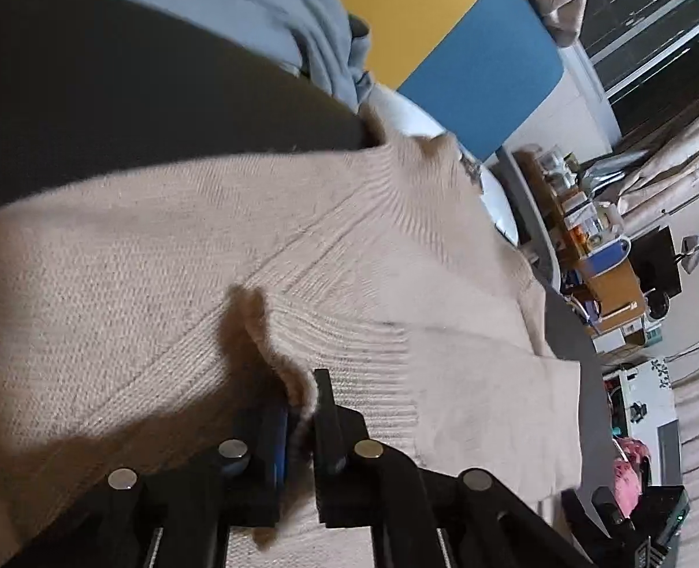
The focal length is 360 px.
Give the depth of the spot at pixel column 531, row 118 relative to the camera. Somewhere near 1133 mm.
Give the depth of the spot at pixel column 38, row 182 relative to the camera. Somewhere near 93 mm.
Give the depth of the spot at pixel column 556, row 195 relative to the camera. Somewhere near 1204 mm.
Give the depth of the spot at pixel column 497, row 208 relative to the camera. Somewhere near 752 mm.
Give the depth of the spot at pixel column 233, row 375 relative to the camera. Somewhere near 114 mm.
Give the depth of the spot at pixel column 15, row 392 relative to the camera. Somewhere near 63 mm.
